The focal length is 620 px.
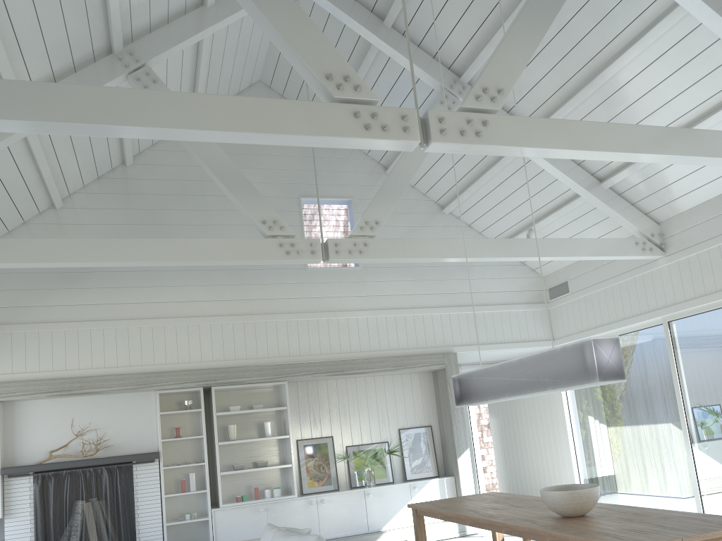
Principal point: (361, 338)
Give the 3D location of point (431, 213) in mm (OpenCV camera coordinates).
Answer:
(1003, -1796, 8882)

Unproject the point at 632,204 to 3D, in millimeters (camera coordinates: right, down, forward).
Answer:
(3101, -1534, 7109)

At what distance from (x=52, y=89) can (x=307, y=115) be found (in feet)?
4.18

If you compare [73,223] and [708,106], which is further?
[73,223]

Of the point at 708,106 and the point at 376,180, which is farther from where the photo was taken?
the point at 376,180

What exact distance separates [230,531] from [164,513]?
0.79m

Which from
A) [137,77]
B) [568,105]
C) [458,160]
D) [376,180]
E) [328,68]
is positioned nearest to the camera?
[328,68]

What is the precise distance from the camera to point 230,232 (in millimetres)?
7932

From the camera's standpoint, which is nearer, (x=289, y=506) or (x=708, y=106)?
(x=708, y=106)

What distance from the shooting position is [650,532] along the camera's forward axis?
3.32m

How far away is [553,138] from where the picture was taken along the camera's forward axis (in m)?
3.92

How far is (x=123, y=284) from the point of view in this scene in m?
7.41

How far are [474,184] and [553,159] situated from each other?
1.37 metres

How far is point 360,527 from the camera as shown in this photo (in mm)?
7835

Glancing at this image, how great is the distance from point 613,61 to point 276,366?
4866 mm

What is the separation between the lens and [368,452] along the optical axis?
8321mm

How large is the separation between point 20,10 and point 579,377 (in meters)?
4.62

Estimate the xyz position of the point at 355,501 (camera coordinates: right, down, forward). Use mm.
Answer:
(-76, 2070, 7873)

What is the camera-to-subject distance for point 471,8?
19.3ft

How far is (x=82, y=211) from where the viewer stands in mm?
7423

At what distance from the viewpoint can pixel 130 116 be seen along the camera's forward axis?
10.2ft

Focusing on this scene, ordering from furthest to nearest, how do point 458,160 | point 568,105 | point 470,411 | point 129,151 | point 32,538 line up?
1. point 470,411
2. point 458,160
3. point 129,151
4. point 32,538
5. point 568,105

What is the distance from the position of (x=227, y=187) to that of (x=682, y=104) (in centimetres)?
422
